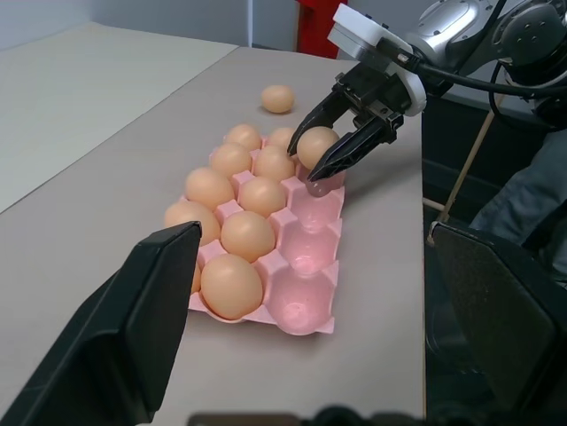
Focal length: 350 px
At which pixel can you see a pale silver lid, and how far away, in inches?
Pale silver lid not found.
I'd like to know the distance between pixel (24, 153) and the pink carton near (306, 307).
15in.
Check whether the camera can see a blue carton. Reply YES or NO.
NO.
